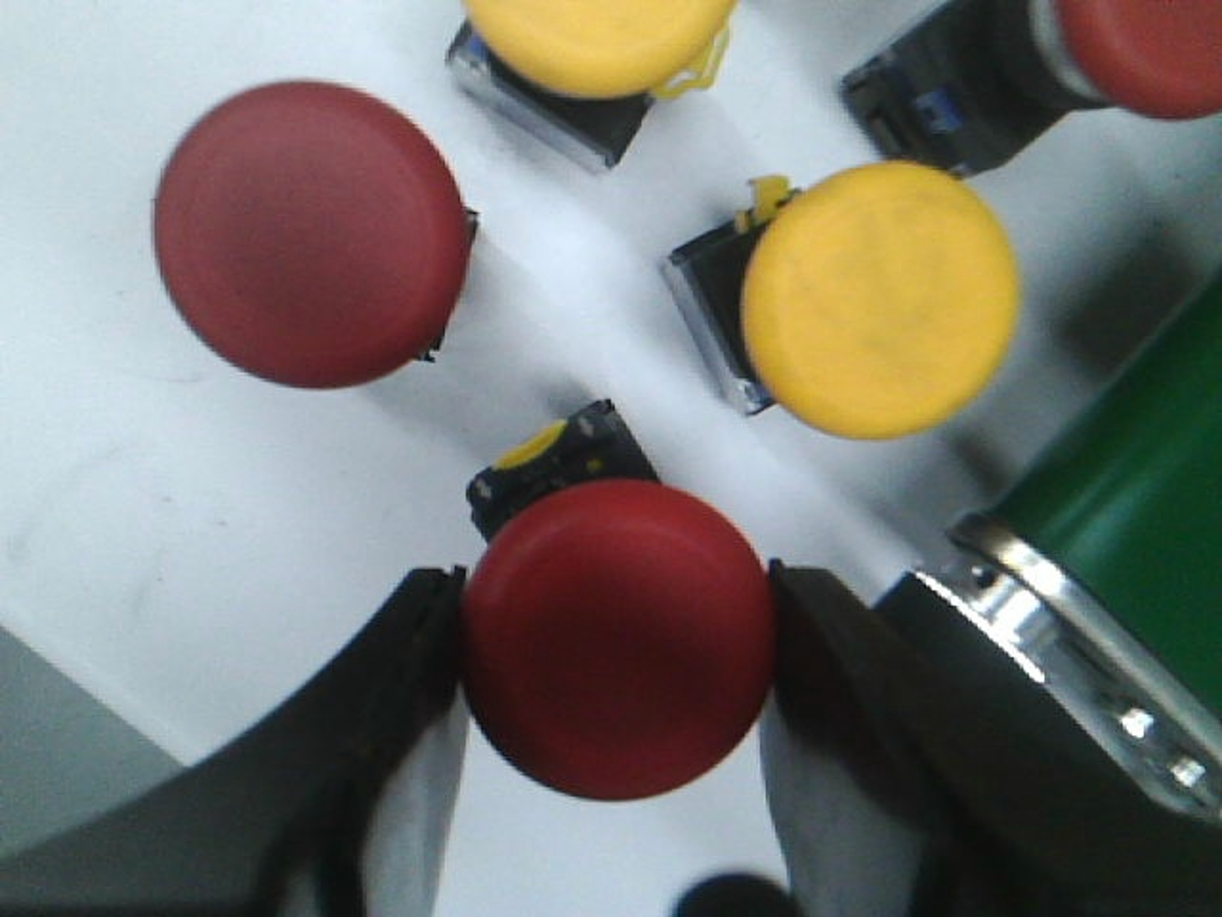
If the image were cropped to keep only x >= width / 2, would the red button @ (312, 218) be cut out?
[A] no [B] yes
B
Is the claim 'the yellow button @ (881, 287) is not on the right side of the photo' correct?
[A] yes [B] no
B
Suppose this picture is shown in an ordinary, unmirrored preview. Does the yellow button @ (881, 287) appear on the left or right side of the red button @ (312, 218)?
[A] right [B] left
A
